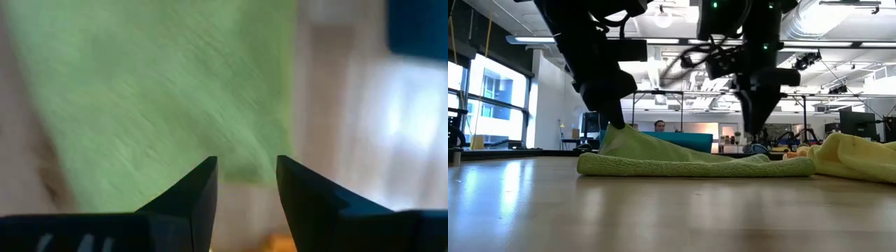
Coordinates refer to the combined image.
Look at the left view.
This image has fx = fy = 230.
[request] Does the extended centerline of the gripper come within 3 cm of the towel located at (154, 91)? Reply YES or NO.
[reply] NO
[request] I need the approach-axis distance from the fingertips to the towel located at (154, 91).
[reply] 5.0 cm
